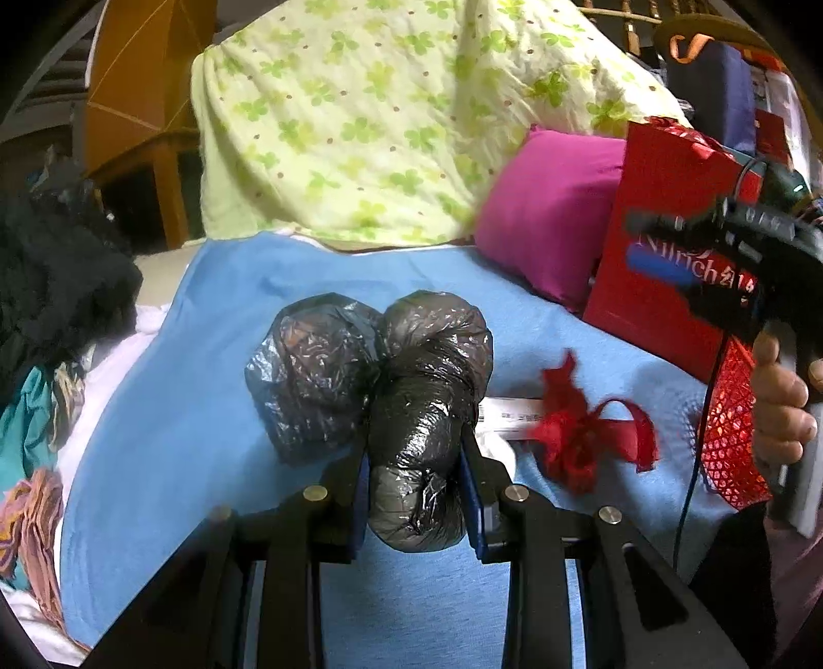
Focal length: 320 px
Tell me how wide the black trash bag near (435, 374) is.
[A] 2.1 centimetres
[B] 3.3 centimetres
B
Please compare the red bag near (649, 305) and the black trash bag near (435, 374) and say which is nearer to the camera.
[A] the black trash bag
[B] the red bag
A
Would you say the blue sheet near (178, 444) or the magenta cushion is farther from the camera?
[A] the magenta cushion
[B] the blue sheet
A
